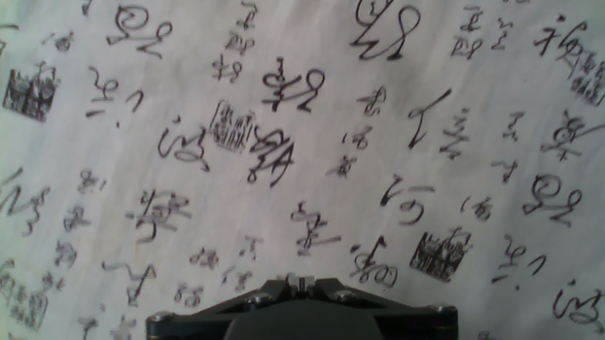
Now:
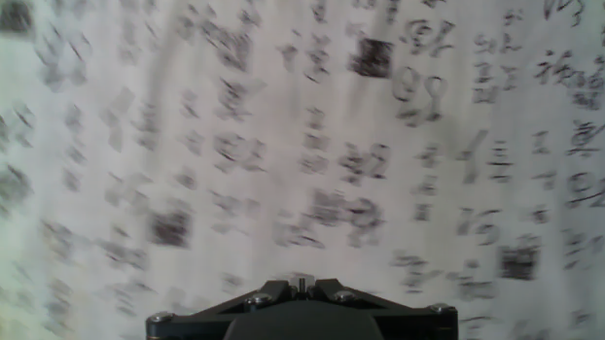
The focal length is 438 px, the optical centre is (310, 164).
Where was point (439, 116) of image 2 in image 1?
[400, 56]
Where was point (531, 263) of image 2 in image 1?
[456, 264]
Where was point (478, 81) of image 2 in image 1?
[463, 28]
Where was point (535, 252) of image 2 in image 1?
[464, 252]
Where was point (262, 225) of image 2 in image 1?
[152, 126]
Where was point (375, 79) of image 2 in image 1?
out of view
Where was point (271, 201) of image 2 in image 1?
[171, 100]
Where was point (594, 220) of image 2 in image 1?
[545, 235]
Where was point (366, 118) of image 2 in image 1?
[311, 31]
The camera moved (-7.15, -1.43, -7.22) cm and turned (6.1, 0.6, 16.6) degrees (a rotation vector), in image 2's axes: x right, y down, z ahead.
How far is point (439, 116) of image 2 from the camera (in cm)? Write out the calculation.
In image 1: (400, 56)
Lens distortion: small
Without the rotation = (400, 56) rotated by (-6.1, -0.6, -16.6) degrees = (366, 84)
Parallax in x = 366 - 439 = -73 px
Pixels from centre = 366 - 310 = 56 px
Depth = (focal length · move right - pixels from centre · move ahead) / parallax = (438 · (-7.15) - 56 · (-7.22)) / (-73) = (-3131.7 - (-404.32)) / (-73) = -2727.38 / (-73) = 37.4 cm
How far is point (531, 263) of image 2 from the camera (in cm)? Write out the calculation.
In image 1: (456, 264)
Lens distortion: small
Without the rotation = (456, 264) rotated by (-6.1, -0.6, -16.6) degrees = (484, 266)
Parallax in x = 484 - 531 = -47 px
Pixels from centre = 484 - 310 = 174 px
Depth = (focal length · move right - pixels from centre · move ahead) / parallax = (438 · (-7.15) - 174 · (-7.22)) / (-47) = (-3131.7 - (-1256.28)) / (-47) = -1875.42 / (-47) = 39.9 cm
